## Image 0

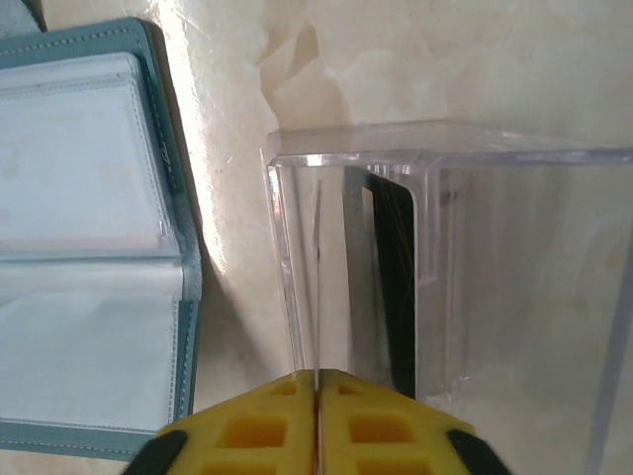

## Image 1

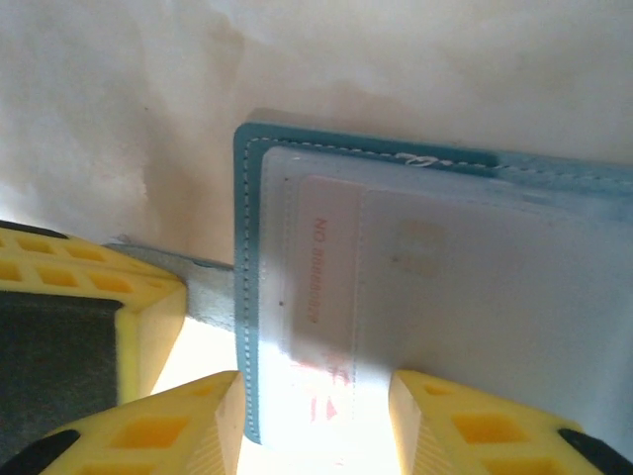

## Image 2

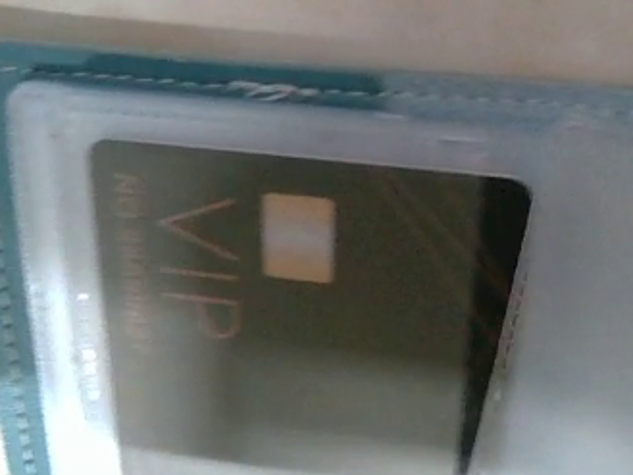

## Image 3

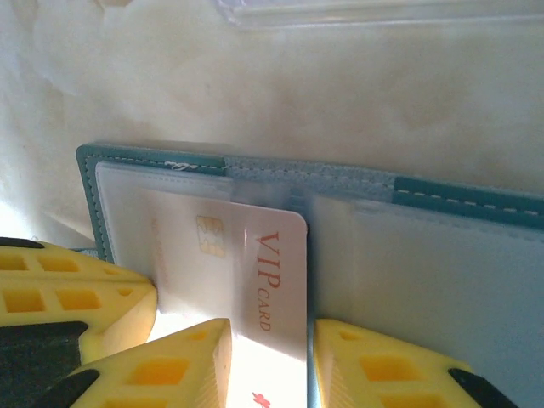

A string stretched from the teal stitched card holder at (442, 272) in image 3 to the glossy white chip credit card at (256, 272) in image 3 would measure 4.5 centimeters.
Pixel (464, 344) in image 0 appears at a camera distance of 14.3 centimeters.
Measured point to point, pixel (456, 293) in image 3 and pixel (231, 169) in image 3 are 6.0 centimeters apart.
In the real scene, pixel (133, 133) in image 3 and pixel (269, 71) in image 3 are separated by 4.9 centimeters, point to point.
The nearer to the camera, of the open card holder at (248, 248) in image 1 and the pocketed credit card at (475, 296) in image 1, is the pocketed credit card.
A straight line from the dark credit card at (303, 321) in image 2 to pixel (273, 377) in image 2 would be 1.0 centimeters long.
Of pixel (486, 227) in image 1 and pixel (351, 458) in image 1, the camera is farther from pixel (351, 458) in image 1.
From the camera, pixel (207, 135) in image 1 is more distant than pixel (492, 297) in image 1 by 2.4 centimeters.
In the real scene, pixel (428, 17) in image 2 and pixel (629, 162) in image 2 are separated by 3.0 centimeters, point to point.
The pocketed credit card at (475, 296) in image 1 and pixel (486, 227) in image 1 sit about 1.4 centimeters from each other.
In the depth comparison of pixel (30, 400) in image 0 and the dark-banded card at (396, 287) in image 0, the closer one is the dark-banded card at (396, 287) in image 0.
